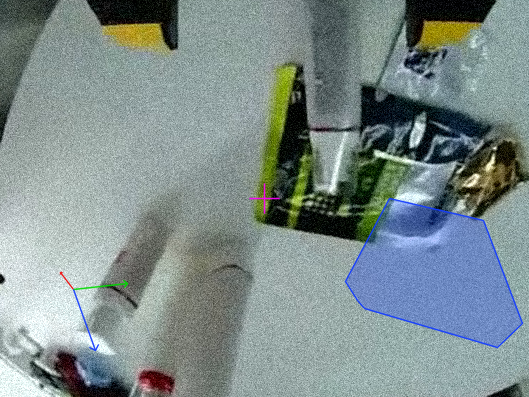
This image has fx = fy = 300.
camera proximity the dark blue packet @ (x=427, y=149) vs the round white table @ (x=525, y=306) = The dark blue packet
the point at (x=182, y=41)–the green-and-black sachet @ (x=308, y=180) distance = 124 mm
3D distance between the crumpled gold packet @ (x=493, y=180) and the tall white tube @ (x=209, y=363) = 233 mm
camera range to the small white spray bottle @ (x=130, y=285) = 190 mm
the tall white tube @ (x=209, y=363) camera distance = 157 mm
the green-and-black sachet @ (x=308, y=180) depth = 201 mm
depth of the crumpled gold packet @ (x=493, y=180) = 175 mm
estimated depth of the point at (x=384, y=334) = 313 mm
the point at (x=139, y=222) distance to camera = 256 mm
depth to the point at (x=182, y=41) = 160 mm
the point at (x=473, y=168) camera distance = 173 mm
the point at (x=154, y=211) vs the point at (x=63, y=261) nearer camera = The point at (x=154, y=211)
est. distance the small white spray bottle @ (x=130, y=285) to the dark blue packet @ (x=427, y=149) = 223 mm
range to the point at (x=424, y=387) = 444 mm
